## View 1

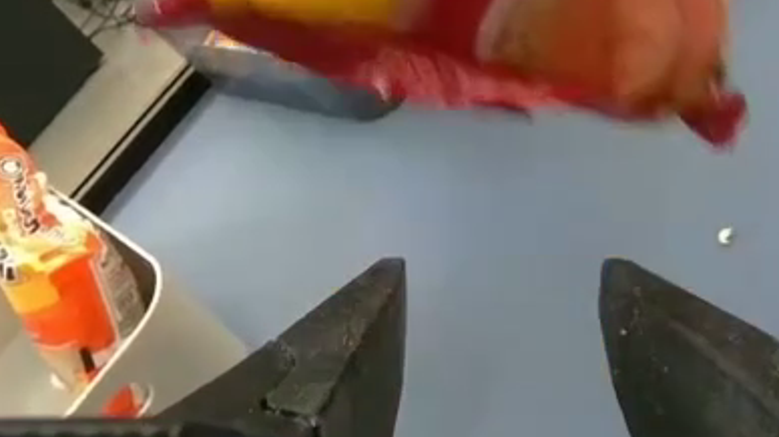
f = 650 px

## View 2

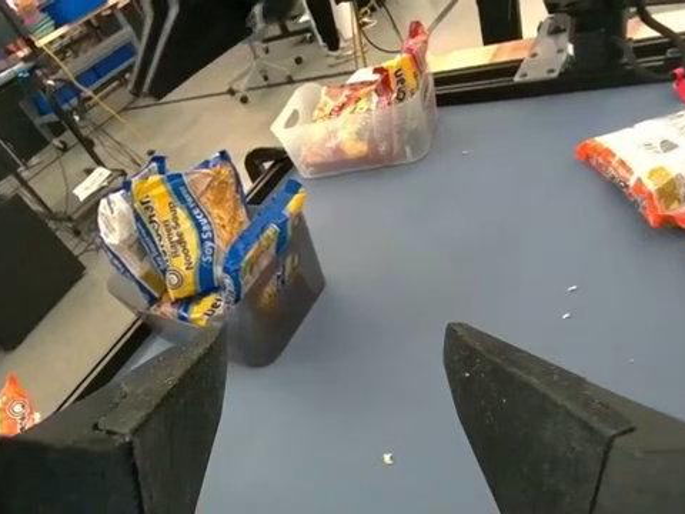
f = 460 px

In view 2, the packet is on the right.
